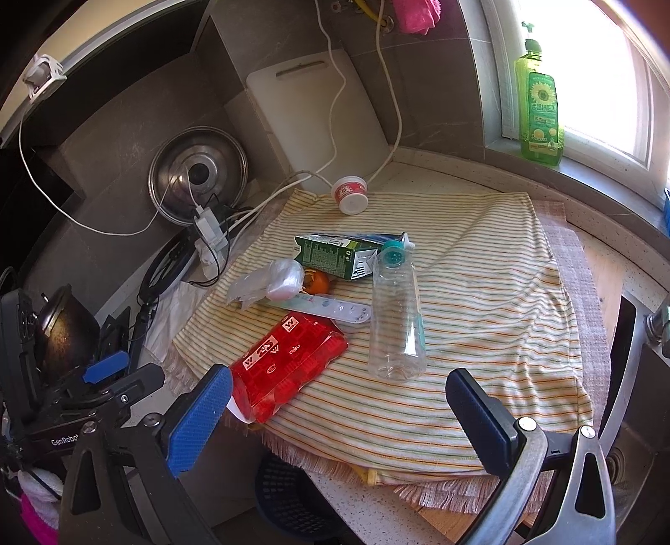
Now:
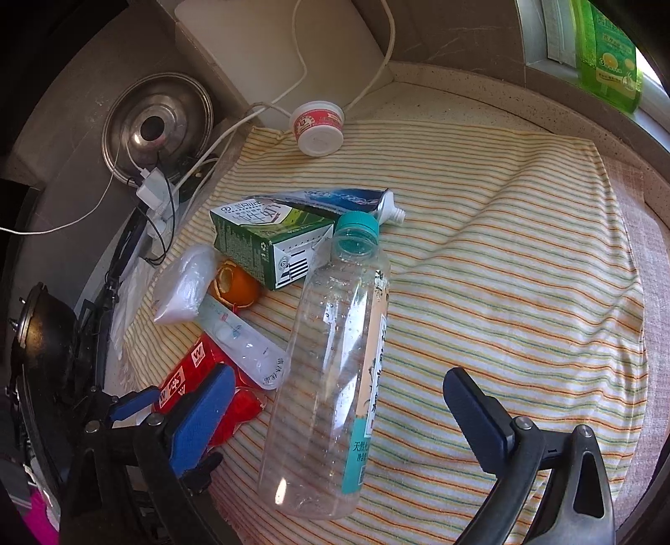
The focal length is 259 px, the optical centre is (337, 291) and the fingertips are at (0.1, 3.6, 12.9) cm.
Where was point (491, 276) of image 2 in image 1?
[466, 269]
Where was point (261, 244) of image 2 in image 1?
[346, 252]
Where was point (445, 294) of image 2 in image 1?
[443, 279]
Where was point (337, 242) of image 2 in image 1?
[385, 254]
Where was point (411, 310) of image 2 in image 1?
[427, 287]
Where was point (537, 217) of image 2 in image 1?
[488, 240]
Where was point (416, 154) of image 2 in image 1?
[415, 214]
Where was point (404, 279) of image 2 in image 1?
[420, 275]
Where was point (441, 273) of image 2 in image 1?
[439, 270]
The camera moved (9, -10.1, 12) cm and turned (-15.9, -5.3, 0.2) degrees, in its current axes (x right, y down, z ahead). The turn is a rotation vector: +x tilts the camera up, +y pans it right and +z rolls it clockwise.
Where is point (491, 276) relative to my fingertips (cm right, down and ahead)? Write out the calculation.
Same point in image 1: (466, 269)
Lens distortion: large, but it mostly cancels out here
Without the rotation = (466, 269) rotated by (15.9, 5.3, -0.2) degrees = (508, 189)
Disparity in y = 189 − 276 = -87 px
Pixels from centre = 189 − 291 = -102 px
Depth = (focal length × move down − pixels from centre × move ahead) / disparity = (259 × (-10.1) − (-102) × 12) / (-87) = (-2615.9 − (-1224)) / (-87) = -1391.9 / (-87) = 16.0 cm
Right of the camera ≈ 10.9 cm
Down from the camera ≈ -1.0 cm
From the fingertips = (right, down, depth) − fingertips = (10.9, -1.0, 16.0) − (0.1, 3.6, 12.9) = (10.8, -4.6, 3.1) cm
Between the fingers? no
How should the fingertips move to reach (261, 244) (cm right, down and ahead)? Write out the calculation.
Same point in image 1: (346, 252)
Lens distortion: small
Without the rotation = (346, 252) rotated by (15.9, 5.3, -0.2) degrees = (372, 172)
Disparity in x = 372 − 261 = 111 px
Pixels from centre = 372 − 337 = 35 px
Depth = (focal length × move right − pixels from centre × move ahead) / disparity = (259 × 9 − 35 × 12) / 111 = (2331 − 420) / 111 = 1911 / 111 = 17.2 cm
Right of the camera ≈ -5.3 cm
Down from the camera ≈ -3.2 cm
From the fingertips = (right, down, depth) − fingertips = (-5.3, -3.2, 17.2) − (0.1, 3.6, 12.9) = (-5.4, -6.8, 4.3) cm
Between the fingers? no
